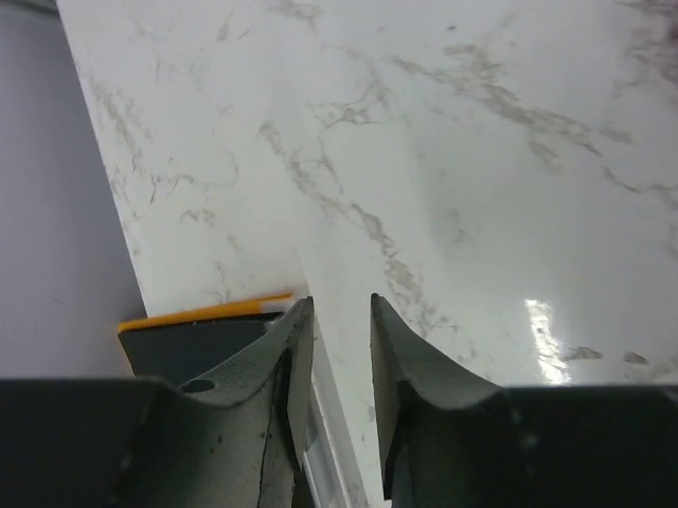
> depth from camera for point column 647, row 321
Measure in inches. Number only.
7.1
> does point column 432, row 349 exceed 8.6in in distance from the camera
no
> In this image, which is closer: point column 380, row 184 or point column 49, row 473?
point column 49, row 473
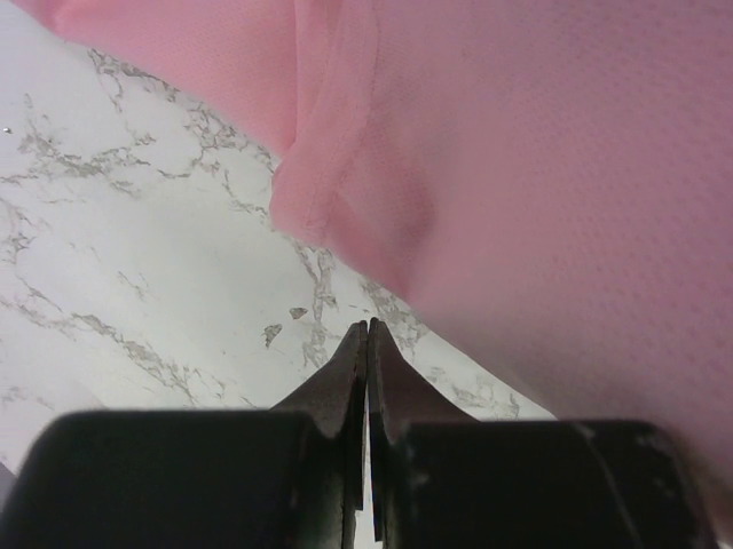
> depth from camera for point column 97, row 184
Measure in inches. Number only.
8.4
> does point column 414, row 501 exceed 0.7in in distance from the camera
yes
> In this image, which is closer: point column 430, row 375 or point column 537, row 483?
point column 537, row 483
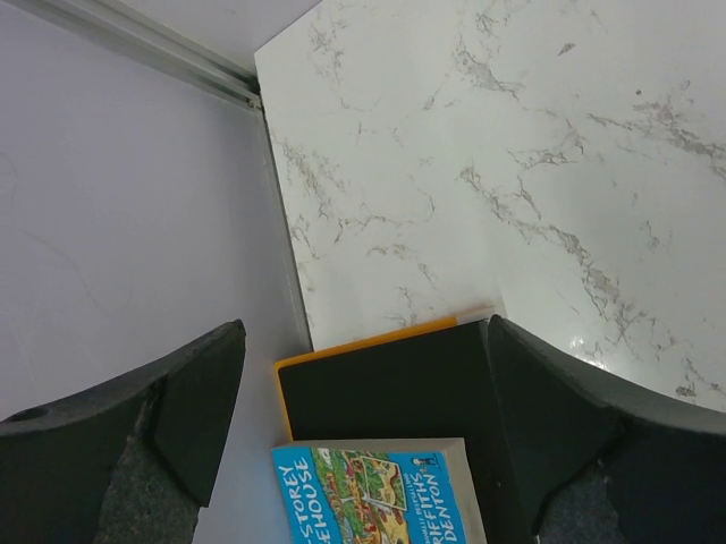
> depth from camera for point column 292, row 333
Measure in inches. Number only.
19.7
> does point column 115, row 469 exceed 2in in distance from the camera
yes
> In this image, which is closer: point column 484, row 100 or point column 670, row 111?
point column 670, row 111
